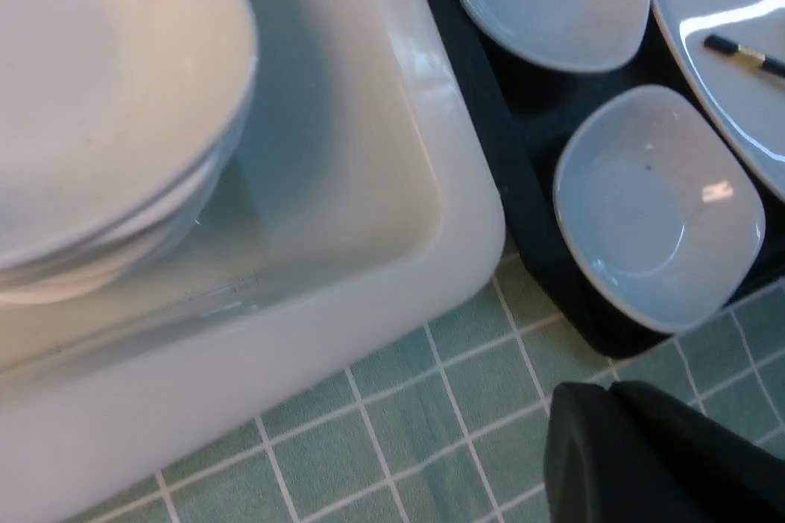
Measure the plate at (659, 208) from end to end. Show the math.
Real size ~ 12.3 cm
Edges: (585, 122), (726, 300)
Size in the image = sqrt((726 - 585)**2 + (300 - 122)**2) = 227 px
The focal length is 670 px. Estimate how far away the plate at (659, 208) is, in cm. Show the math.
Depth = focal length * real size / size in the image = 670 * 12.3 / 227 = 36.3 cm
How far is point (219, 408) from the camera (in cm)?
16.4
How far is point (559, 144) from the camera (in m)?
0.387
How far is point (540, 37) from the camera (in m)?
0.388
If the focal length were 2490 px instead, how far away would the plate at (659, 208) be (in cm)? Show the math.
Depth = focal length * real size / size in the image = 2490 * 12.3 / 227 = 134.9 cm
